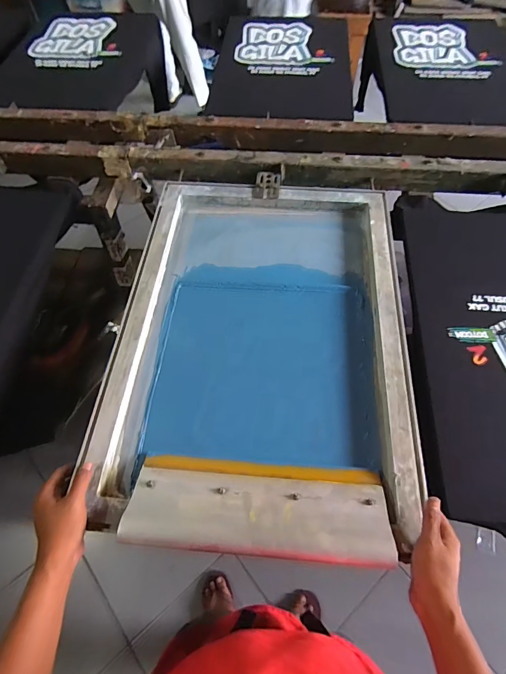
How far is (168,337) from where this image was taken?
25.28 inches

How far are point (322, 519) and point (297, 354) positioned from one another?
25.5cm

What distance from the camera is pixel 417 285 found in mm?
691

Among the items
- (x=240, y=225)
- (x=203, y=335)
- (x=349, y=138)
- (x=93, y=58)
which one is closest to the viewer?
(x=203, y=335)

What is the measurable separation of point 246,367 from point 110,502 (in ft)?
0.903

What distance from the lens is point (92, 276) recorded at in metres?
1.672

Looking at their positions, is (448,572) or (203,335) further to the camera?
(203,335)

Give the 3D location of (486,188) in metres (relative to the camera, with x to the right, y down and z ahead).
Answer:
(0.508, -0.323, 0.798)

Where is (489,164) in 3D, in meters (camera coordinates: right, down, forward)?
(0.502, -0.366, 0.778)

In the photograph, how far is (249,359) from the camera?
24.43 inches

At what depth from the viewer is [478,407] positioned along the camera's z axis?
1.877ft

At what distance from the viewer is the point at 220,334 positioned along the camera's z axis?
64.1 centimetres

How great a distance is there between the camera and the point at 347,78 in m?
1.073

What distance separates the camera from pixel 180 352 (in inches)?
24.63

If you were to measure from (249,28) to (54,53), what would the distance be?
0.614 m

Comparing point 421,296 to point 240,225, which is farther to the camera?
point 240,225

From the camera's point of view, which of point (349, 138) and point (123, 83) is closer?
point (349, 138)

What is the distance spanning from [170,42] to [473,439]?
8.740 ft

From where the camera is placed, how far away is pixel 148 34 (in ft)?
4.023

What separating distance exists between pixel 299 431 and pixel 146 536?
255 millimetres

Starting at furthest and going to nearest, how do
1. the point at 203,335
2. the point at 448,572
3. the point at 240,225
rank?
the point at 240,225 > the point at 203,335 > the point at 448,572

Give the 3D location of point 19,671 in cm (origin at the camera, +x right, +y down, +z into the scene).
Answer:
(-22.5, 32.3, 35.9)

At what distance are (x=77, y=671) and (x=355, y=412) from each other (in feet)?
3.927
